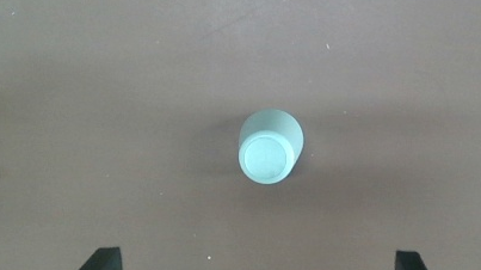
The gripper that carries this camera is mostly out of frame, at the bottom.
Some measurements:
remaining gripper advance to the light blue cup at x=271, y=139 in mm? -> Still 300 millimeters.
